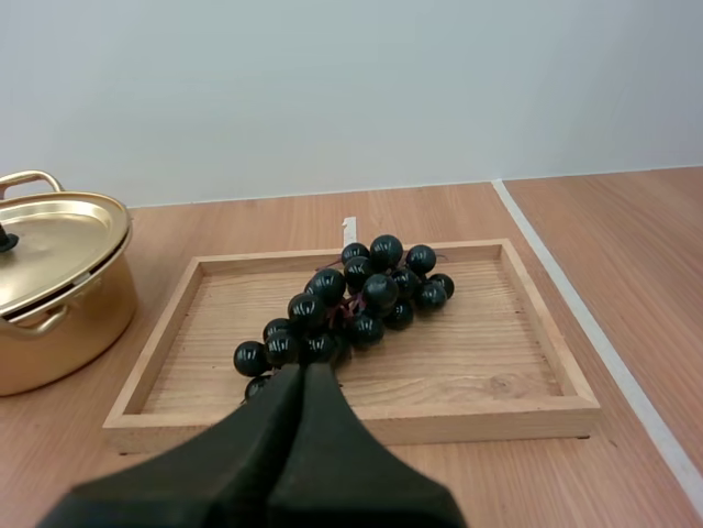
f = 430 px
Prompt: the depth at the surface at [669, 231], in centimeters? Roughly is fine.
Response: Approximately 37 cm.

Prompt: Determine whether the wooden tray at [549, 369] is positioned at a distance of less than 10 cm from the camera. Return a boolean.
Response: False

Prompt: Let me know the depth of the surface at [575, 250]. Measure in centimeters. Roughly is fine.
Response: Approximately 36 cm.

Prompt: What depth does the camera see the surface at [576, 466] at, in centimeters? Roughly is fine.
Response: Approximately 21 cm.

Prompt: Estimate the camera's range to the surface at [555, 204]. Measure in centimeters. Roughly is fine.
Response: Approximately 43 cm.

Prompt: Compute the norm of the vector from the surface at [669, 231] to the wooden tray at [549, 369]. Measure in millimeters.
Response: Approximately 220 mm.

